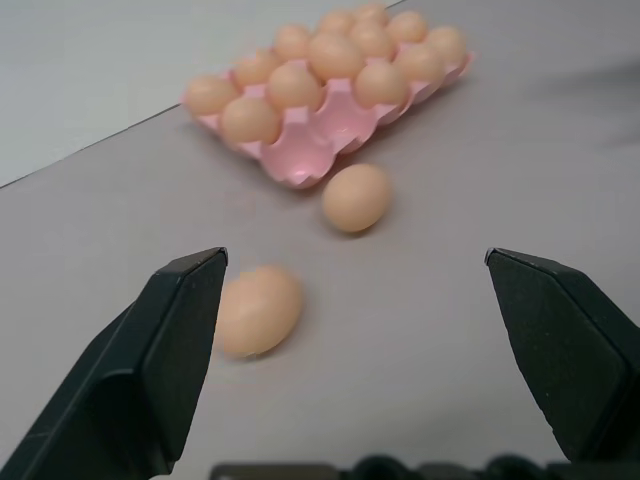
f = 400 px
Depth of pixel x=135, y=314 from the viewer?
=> roughly 66 mm
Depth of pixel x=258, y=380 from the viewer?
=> roughly 190 mm
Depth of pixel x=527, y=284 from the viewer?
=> roughly 84 mm
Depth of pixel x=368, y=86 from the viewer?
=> roughly 278 mm
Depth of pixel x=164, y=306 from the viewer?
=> roughly 67 mm
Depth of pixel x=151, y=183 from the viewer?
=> roughly 276 mm
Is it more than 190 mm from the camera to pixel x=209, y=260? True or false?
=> false
